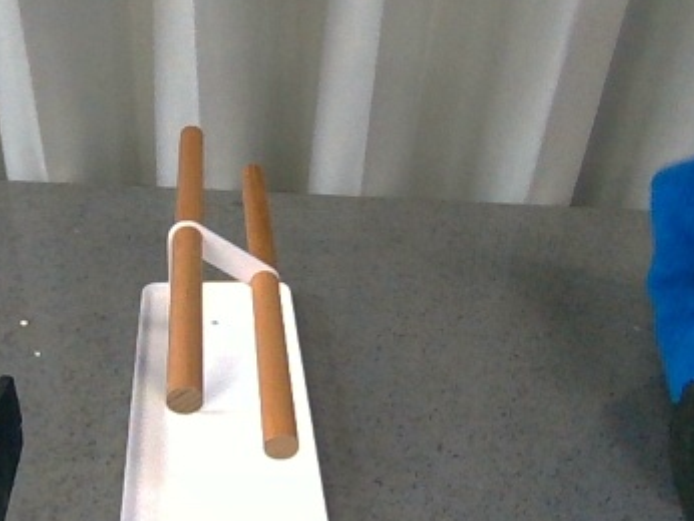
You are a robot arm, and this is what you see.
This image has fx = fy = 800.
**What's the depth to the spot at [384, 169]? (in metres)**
0.744

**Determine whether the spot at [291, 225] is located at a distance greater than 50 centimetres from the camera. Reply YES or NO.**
YES

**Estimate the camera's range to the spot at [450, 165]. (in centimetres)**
76.9

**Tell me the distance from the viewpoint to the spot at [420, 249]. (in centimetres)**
67.5

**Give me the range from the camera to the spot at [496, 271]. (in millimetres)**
658

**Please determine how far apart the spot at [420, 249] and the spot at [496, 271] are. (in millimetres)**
64

